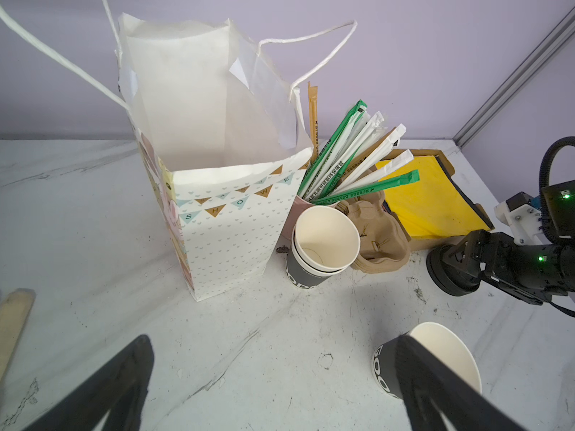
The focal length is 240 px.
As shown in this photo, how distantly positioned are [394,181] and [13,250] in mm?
556

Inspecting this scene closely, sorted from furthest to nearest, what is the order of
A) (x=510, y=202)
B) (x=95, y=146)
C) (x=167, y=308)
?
(x=95, y=146)
(x=510, y=202)
(x=167, y=308)

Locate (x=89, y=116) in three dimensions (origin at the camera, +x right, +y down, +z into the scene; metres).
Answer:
(-0.402, -0.187, 0.469)

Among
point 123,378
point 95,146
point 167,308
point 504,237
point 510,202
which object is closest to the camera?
point 123,378

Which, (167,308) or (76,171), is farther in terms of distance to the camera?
(76,171)

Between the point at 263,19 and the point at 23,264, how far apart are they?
1.705 feet

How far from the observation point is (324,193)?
0.405 meters

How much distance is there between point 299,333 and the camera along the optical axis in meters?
0.375

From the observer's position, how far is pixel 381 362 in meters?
0.351

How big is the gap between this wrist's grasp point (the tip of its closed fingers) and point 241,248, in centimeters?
19.0

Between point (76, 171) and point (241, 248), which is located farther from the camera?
point (76, 171)

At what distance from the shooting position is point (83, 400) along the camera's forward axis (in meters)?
0.062

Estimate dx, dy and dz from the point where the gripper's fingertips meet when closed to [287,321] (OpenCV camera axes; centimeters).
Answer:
(0.4, 10.5, 28.4)

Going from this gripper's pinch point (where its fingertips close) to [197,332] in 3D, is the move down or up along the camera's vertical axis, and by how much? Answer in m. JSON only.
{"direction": "down", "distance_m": 0.107}

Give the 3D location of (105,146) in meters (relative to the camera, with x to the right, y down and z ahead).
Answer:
(-0.368, -0.130, 0.470)

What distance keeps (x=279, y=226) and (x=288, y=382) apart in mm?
212

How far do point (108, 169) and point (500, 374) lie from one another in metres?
0.758

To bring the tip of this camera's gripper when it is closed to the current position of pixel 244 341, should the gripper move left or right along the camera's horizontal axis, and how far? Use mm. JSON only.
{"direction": "left", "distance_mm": 58}

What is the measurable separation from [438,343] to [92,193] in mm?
581

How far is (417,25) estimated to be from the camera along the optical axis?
1.560ft

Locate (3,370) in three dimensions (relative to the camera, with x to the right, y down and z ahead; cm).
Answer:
(-33.6, 17.2, 27.2)

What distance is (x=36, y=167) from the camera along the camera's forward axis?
1.365ft

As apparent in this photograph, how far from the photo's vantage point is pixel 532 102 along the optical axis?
2.023 feet

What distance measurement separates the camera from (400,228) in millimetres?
458

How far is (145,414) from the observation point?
288 millimetres

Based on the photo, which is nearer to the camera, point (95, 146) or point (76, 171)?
point (76, 171)

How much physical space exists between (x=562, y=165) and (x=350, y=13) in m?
0.583
